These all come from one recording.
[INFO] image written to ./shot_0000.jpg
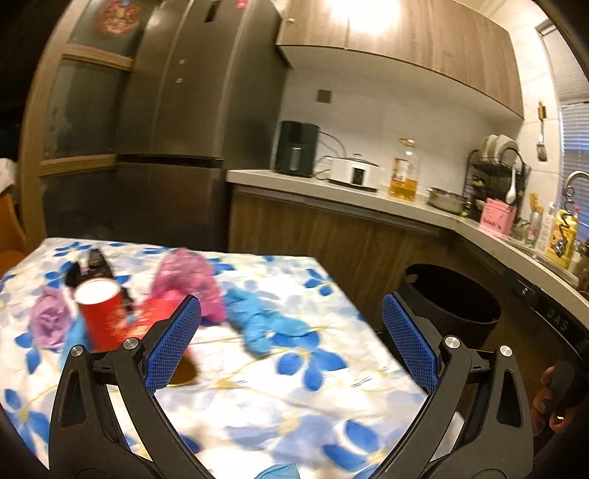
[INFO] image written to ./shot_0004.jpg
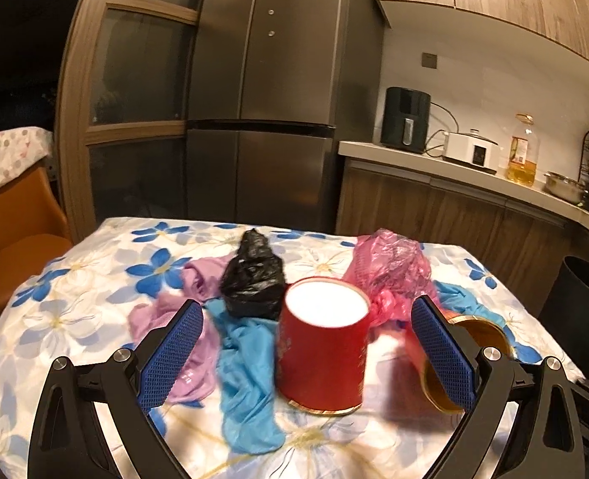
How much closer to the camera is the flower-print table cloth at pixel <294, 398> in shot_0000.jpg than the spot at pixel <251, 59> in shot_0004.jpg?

60.0 cm

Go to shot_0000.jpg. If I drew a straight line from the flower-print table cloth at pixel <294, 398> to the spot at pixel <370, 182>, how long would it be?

roughly 104.5 cm

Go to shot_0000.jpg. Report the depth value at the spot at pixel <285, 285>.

roughly 43.5 cm

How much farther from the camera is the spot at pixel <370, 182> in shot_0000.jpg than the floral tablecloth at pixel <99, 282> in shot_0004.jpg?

81.3 cm

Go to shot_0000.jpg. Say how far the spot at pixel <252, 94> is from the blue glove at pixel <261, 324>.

roughly 102.2 cm

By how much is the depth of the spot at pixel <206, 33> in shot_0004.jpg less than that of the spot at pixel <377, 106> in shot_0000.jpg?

34.6 cm

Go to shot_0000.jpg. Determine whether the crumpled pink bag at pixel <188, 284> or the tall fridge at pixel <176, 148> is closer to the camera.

the crumpled pink bag

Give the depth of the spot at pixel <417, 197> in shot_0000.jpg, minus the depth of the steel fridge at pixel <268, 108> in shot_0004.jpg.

41.3 cm

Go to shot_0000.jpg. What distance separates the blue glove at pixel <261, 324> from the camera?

roughly 25.2 cm

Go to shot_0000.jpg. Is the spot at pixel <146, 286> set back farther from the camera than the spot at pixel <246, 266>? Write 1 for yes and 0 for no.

0

